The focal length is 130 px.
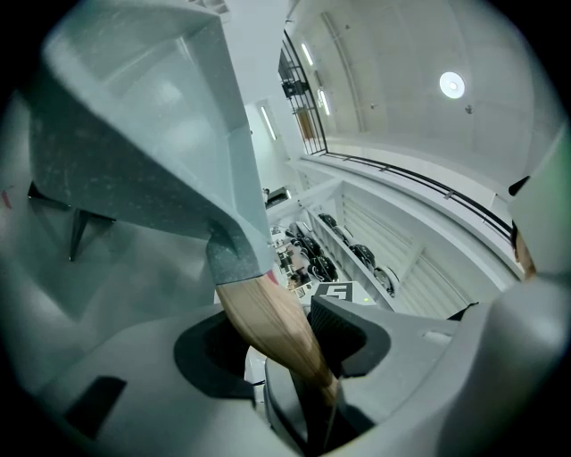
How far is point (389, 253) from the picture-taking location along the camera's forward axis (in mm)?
2107

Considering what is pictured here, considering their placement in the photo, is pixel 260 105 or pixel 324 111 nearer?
pixel 260 105

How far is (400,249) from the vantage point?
180.2 centimetres

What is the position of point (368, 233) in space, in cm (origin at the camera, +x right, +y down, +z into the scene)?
(174.1, 8.6, 256.3)

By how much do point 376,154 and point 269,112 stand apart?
389.6cm

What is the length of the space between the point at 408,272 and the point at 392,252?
0.49m

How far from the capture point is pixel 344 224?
3.49 m

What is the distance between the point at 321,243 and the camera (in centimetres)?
232.2

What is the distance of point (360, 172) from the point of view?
6.805 feet

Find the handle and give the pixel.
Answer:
(268, 322)

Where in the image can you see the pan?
[134, 116]

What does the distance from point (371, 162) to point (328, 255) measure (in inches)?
100.94

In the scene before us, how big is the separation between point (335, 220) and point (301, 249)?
2.410ft

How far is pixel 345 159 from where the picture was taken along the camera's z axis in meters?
3.46

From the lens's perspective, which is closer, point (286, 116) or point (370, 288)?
point (370, 288)

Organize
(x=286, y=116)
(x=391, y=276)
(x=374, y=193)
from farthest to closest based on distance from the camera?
(x=286, y=116), (x=374, y=193), (x=391, y=276)

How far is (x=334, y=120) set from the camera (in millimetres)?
5559

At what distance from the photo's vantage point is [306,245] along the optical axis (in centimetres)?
165.4

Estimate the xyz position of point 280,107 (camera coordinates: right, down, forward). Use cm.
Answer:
(-16.0, -376.3, 332.1)
